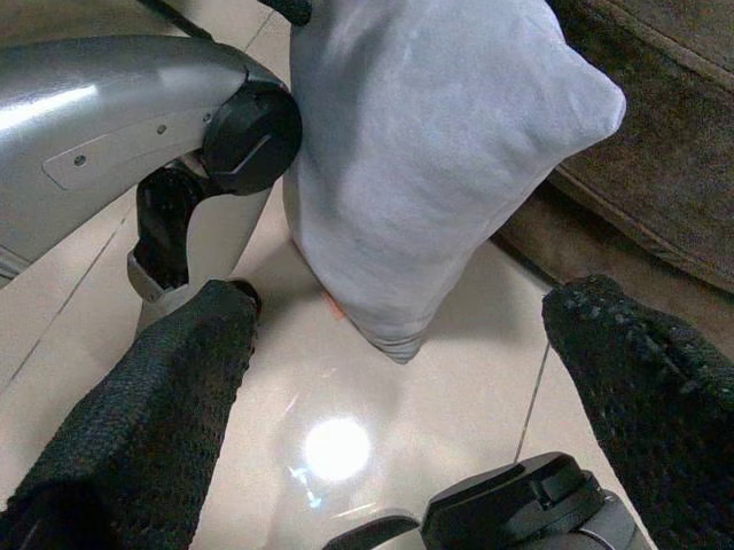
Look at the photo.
| true distance the point at column 655, row 374 to the point at column 522, row 70 | 17.7 cm |
| shallower of the point at column 529, row 275 and the point at column 490, row 147 | the point at column 490, row 147 |
| nearer of the point at column 398, row 418 and the point at column 479, row 92 | the point at column 479, row 92 |
| farther target (the point at column 655, row 374, the point at column 522, row 70) | the point at column 522, row 70 |
| the point at column 178, row 248 distance from lens | 38.6 cm |
| spatial distance the point at column 529, row 275 to the point at column 178, row 248 | 41.4 cm |
